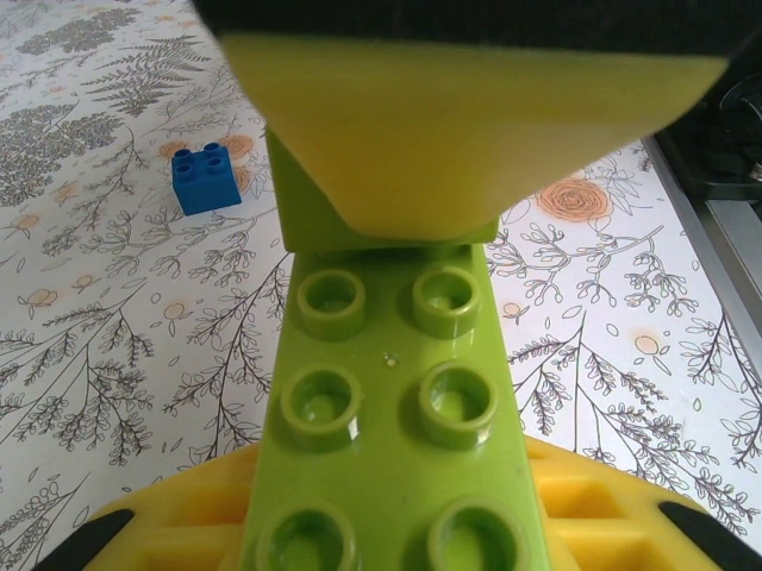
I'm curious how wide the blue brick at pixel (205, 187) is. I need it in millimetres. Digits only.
31
